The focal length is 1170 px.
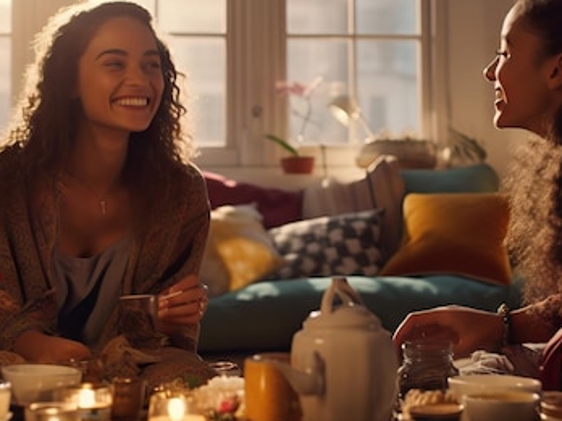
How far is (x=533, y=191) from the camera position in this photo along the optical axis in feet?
6.70

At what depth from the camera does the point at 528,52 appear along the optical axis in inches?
77.2

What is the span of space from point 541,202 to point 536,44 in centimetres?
27

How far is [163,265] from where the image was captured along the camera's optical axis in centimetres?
242

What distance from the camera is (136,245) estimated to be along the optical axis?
2.40 metres

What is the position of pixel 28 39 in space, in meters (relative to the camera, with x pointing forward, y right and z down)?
(4.83, -1.04, -0.71)

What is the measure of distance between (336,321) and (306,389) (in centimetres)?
8

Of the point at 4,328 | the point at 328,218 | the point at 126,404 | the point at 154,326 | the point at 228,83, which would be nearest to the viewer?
the point at 126,404

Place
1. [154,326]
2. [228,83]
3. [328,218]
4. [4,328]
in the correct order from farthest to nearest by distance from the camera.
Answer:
[228,83] → [328,218] → [4,328] → [154,326]

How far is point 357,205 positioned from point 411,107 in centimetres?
90

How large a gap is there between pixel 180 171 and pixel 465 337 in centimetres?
81

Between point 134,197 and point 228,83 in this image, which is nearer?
point 134,197

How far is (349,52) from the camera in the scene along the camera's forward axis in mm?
5083

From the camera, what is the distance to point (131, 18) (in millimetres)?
2515

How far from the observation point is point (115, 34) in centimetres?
249

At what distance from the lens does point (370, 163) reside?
4.83 metres

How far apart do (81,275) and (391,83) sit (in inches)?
117

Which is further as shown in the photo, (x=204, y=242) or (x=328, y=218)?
(x=328, y=218)

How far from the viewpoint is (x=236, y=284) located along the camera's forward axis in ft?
12.6

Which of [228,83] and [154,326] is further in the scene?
[228,83]

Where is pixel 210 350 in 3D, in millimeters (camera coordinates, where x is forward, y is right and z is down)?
(3646, -219, 438)

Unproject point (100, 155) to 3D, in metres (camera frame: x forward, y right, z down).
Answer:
(2.50, -0.38, -0.12)

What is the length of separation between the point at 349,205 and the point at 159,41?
1.91 metres
